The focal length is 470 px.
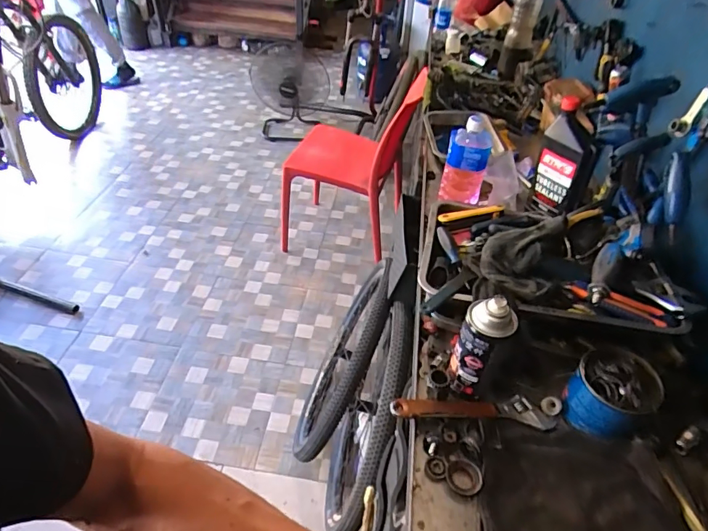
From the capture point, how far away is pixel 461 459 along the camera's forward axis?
61.1cm

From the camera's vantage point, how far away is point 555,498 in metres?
0.593

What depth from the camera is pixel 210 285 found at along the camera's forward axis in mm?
2036

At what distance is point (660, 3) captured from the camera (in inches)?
37.24

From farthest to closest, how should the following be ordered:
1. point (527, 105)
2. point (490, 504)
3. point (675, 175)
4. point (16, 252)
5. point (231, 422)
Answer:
point (16, 252)
point (231, 422)
point (527, 105)
point (675, 175)
point (490, 504)

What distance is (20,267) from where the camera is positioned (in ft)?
6.608

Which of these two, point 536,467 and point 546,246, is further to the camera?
point 546,246

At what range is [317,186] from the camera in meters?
2.565

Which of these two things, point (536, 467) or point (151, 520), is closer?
point (151, 520)

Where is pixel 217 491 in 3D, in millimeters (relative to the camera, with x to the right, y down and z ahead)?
(-112, 185, 383)

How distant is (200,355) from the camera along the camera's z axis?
173.7 cm

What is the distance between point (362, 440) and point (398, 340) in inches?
15.07

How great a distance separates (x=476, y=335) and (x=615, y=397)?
202 mm

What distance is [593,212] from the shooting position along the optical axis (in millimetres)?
772

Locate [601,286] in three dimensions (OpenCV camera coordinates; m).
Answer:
(0.343, 0.028, 0.653)

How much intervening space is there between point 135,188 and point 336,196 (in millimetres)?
1065

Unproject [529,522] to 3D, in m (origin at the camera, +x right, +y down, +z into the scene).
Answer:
(0.209, 0.306, 0.561)

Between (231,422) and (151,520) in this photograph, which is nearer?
(151,520)

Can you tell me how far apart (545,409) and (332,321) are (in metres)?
1.316

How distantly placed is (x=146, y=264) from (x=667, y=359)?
1.969 meters

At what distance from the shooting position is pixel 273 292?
6.608ft

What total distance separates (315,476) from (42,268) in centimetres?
148.6

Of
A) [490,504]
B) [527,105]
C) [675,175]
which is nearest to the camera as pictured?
[490,504]
